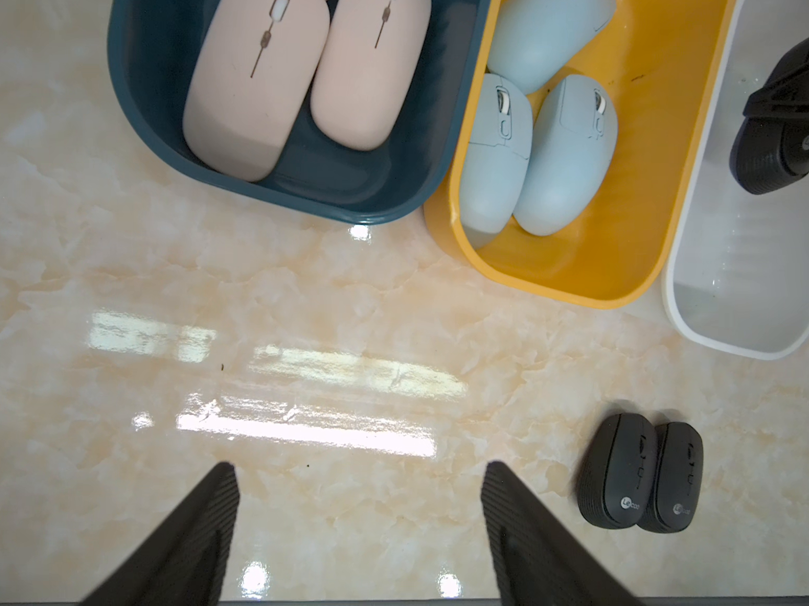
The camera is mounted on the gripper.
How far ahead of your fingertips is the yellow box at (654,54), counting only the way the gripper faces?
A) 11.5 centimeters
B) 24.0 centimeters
B
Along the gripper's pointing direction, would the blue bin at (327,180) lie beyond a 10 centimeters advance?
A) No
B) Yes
B
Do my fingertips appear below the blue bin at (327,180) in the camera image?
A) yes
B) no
A
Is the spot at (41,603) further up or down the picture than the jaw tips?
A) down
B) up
A
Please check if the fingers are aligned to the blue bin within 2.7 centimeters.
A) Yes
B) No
B
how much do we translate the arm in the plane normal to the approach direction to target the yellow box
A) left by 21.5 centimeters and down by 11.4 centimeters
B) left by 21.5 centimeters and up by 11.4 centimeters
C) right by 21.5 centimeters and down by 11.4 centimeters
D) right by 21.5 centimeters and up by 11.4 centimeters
D
